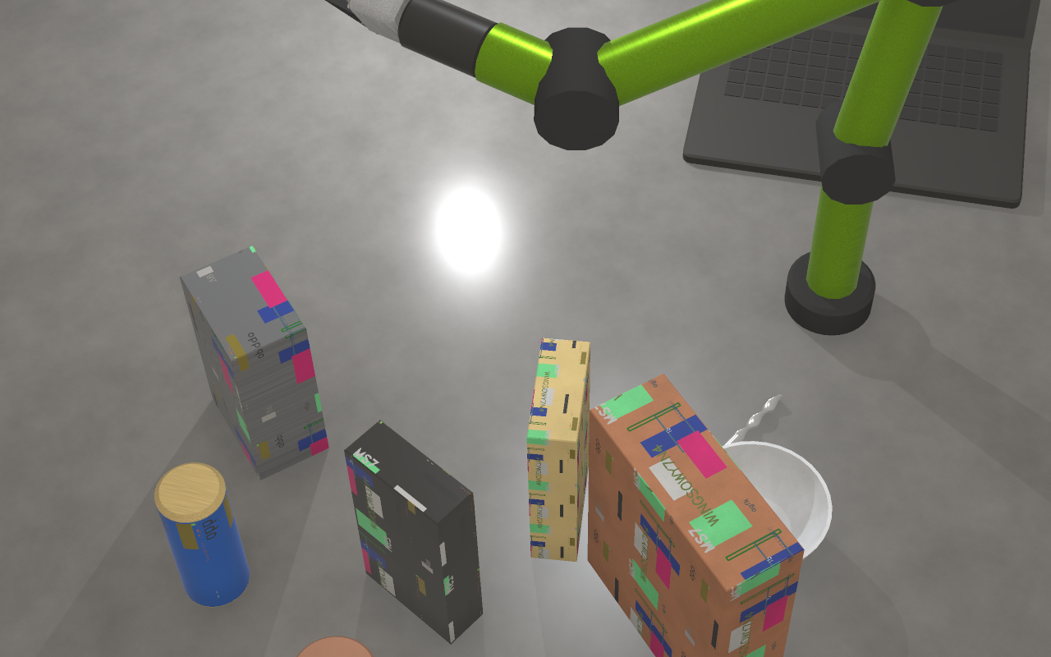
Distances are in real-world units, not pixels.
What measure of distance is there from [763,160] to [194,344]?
55.9 centimetres

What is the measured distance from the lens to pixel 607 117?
1.215 m

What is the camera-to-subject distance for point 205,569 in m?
1.348

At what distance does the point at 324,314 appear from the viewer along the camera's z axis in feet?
5.188

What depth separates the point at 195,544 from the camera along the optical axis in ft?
4.324

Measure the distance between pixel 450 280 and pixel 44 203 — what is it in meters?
0.402

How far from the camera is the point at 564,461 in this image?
51.35 inches

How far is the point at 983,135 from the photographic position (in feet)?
5.529

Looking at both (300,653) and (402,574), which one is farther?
(402,574)

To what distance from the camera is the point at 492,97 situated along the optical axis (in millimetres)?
1749

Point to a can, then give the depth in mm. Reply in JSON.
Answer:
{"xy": [202, 534], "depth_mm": 1310}

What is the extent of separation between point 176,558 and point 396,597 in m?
0.176

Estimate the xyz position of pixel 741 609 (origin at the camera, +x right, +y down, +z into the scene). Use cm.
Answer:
(14.6, 19.1, 119.4)

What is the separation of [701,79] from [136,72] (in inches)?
22.42

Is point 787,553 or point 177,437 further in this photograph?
point 177,437

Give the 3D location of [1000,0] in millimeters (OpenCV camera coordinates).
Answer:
(472, -326, 1749)

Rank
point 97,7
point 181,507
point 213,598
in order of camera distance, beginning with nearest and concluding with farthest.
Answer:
point 181,507
point 213,598
point 97,7

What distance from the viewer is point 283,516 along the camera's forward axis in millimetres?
1449
